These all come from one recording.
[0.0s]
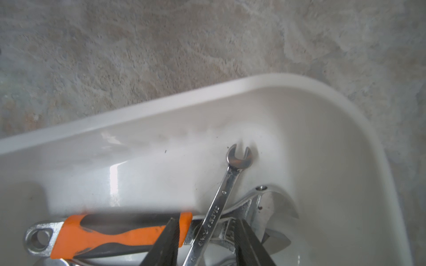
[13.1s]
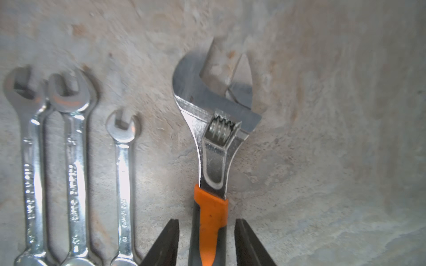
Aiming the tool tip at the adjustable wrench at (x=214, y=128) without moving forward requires 0.1 inches right and 2.0 inches up.
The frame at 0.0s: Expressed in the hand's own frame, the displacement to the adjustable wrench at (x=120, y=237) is 2.5 inches left, 0.7 inches down and 0.0 inches forward.
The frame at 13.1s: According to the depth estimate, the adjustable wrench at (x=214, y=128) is 3.7 inches from the camera.
